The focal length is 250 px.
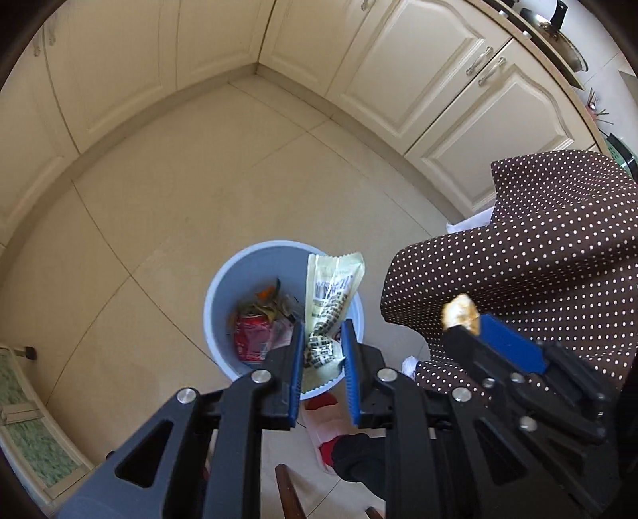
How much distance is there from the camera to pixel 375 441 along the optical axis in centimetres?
37.8

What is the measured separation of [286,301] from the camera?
0.581m

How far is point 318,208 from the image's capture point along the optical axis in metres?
0.751

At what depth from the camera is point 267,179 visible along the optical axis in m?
0.727

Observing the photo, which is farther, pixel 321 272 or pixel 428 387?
pixel 428 387

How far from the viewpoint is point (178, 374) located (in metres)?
0.469

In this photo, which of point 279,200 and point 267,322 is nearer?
point 267,322

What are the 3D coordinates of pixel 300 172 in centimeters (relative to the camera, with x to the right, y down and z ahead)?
(-7.0, -31.6, 77.9)

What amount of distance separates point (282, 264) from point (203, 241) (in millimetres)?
293

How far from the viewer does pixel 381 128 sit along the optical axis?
831mm

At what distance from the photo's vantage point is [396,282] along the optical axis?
0.382m

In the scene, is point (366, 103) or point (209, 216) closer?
point (209, 216)

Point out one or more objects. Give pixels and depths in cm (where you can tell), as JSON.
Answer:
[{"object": "pale green snack wrapper", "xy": [331, 296], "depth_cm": 13.4}, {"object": "light blue trash bin", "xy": [223, 296], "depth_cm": 35.8}, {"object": "tiled floor", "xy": [199, 180], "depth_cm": 64.8}, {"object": "brown polka-dot cloth", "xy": [538, 248]}, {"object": "red can", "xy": [251, 335], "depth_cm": 50.1}, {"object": "peel", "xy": [459, 311], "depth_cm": 12.7}]

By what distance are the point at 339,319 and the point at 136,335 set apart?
585 mm

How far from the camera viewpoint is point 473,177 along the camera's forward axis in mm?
743

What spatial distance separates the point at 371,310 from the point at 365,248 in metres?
0.194

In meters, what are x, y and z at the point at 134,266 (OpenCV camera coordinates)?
(-0.490, -0.002, 0.507)

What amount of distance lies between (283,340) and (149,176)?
0.638m
